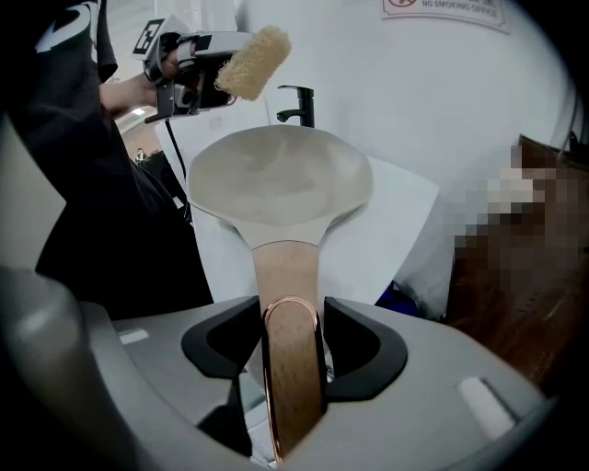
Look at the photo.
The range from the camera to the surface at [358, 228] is 159 mm.
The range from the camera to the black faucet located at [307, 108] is 302 mm.
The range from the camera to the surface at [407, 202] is 178 mm.
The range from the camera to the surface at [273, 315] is 73 mm.
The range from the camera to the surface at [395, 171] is 251 mm.
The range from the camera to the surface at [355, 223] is 165 mm.
